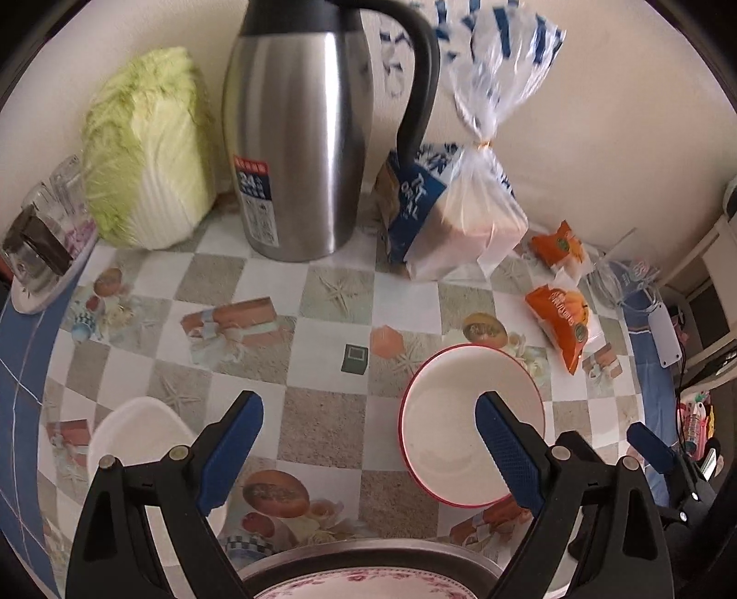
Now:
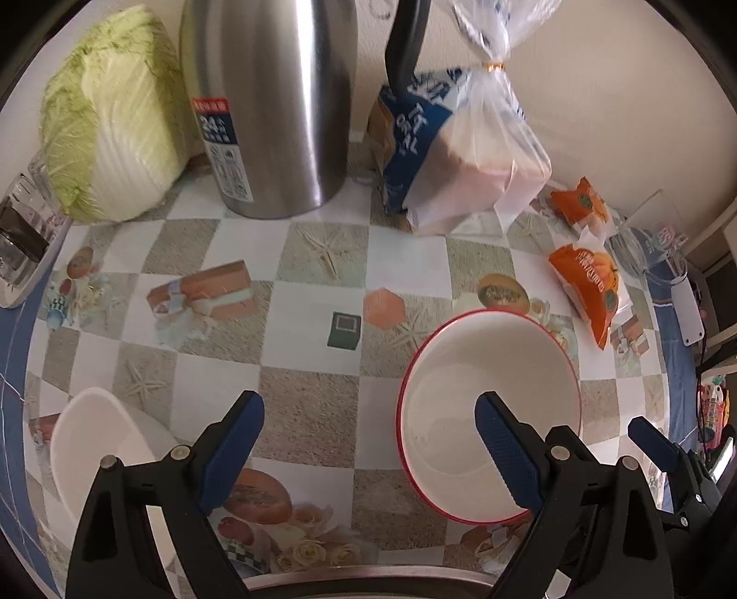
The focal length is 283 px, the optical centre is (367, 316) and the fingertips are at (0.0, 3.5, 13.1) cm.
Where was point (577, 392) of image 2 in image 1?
[543, 414]
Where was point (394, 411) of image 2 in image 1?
[396, 424]
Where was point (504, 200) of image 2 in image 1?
[485, 254]
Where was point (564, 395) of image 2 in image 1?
[532, 416]
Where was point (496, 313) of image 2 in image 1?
[475, 347]
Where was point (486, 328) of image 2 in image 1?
[466, 359]
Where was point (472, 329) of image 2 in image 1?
[456, 360]
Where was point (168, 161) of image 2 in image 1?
[201, 200]
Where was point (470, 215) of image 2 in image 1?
[458, 267]
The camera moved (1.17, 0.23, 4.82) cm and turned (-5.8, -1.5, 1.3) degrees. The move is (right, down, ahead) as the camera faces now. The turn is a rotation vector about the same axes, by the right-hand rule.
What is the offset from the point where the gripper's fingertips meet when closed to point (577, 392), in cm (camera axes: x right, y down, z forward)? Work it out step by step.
Match in image 1: (543, 414)
Lens distortion: too large to triangulate
Depth ≈ 12.9 cm
Right of the camera ≈ 12.4 cm
Down from the camera ≈ 4.5 cm
From the fingertips = (right, down, depth) - fingertips = (12.4, 4.5, 12.9) - (0.0, 3.5, 13.1) = (12.4, 1.0, -0.2) cm
Is that point where the fingertips would close? no
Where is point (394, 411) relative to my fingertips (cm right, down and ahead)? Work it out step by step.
Match in image 1: (396, 424)
Lens distortion: too large to triangulate
Depth ≈ 17.7 cm
Right of the camera ≈ 1.8 cm
Down from the camera ≈ 6.2 cm
From the fingertips = (right, down, depth) - fingertips = (1.8, 6.2, 17.7) - (0.0, 3.5, 13.1) = (1.8, 2.7, 4.6) cm
Is that point where the fingertips would close? no
